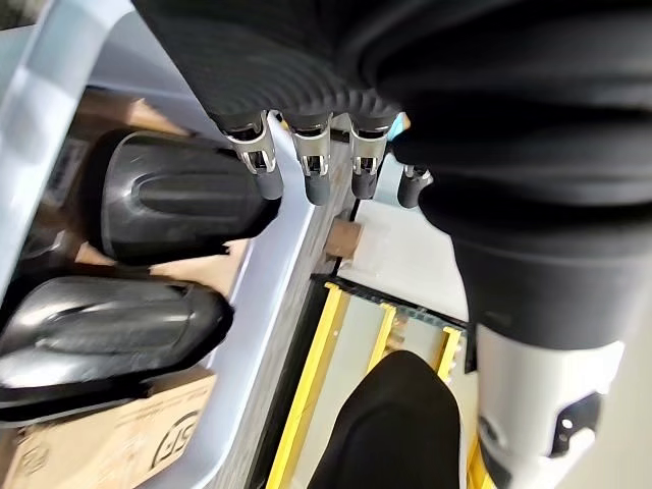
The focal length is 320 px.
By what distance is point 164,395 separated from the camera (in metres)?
0.385

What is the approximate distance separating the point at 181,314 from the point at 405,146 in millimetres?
404

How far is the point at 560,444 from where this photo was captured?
63 mm

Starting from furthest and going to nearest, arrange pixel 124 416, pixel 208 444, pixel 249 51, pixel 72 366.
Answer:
pixel 208 444 → pixel 124 416 → pixel 72 366 → pixel 249 51

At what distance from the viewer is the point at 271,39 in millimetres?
64

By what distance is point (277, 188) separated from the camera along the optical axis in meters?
0.173

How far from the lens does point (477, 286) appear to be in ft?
0.206

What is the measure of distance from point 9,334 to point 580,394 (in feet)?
1.170

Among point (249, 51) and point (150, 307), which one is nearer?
point (249, 51)

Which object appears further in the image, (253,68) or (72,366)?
(72,366)

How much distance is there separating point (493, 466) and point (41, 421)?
0.355m

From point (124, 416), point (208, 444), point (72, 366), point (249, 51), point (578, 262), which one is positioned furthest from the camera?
point (208, 444)

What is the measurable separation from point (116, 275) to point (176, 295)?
2.94 inches

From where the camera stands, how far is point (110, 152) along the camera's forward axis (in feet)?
0.802

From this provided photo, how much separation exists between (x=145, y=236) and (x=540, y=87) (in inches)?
13.70

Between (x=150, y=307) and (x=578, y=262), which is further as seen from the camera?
(x=150, y=307)

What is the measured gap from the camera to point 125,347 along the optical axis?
13.75 inches

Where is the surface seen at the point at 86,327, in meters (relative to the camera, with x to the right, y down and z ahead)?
(-0.234, 0.061, 0.303)

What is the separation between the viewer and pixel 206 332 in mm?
456

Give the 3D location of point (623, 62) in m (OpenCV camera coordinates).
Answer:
(0.035, -0.024, 0.038)

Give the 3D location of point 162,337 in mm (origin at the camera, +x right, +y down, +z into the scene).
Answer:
(-208, 91, 390)

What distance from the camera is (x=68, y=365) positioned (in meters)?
0.300

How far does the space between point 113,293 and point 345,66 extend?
1.123 feet
